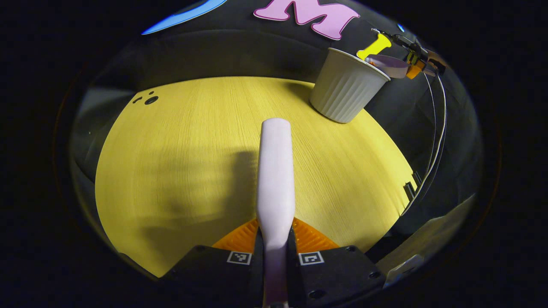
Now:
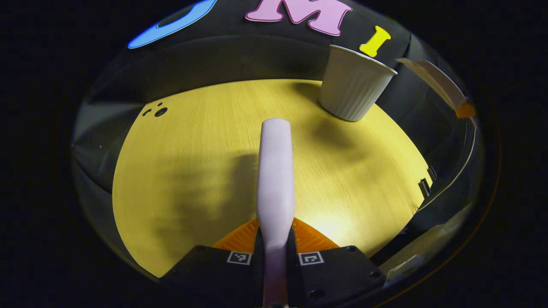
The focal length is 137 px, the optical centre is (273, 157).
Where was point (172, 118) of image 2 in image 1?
[162, 107]
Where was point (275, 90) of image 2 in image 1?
[268, 87]
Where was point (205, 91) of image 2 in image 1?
[198, 84]
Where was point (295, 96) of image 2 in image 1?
[287, 95]
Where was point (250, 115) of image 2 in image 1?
[242, 110]
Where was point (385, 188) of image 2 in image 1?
[373, 189]
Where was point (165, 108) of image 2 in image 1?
[156, 97]
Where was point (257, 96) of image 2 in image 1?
[250, 93]
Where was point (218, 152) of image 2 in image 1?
[207, 145]
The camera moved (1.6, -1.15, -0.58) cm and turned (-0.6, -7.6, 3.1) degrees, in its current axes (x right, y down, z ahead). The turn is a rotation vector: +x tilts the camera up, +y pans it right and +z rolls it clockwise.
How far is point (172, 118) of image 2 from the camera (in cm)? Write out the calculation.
In image 1: (162, 107)
Lens distortion: too large to triangulate
Depth ≈ 29.5 cm
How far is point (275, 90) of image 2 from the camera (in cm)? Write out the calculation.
In image 1: (268, 87)
Lens distortion: too large to triangulate
Depth ≈ 40.6 cm
